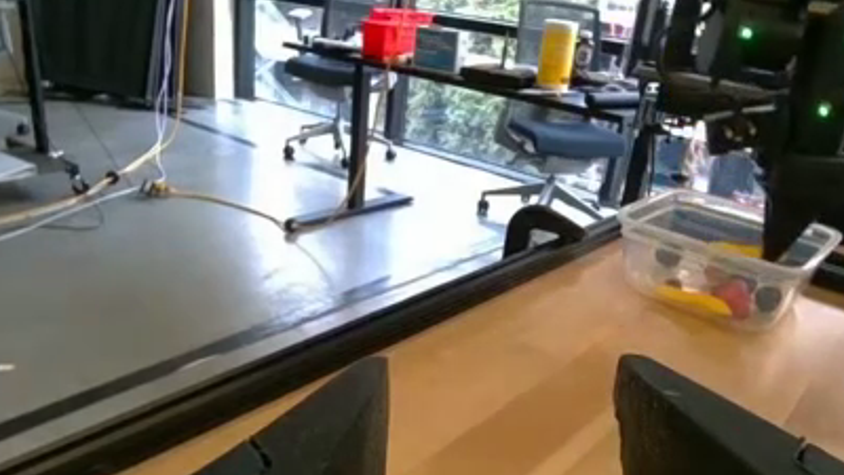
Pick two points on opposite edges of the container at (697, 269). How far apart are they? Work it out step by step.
Actual size ≈ 15.0 cm
Opposite edges: (624, 234), (805, 283)
Apparent size = √((805 - 624)² + (283 - 234)²) = 188 px
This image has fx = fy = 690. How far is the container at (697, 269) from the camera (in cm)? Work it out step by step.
Distance from the camera = focal length × actual size / apparent size = 690 × 15.0 / 188 = 55.1 cm
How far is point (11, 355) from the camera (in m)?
1.883
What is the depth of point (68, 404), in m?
1.719
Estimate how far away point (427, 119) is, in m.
4.265
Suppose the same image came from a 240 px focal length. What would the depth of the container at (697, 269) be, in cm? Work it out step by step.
Distance from the camera = focal length × actual size / apparent size = 240 × 15.0 / 188 = 19.1 cm
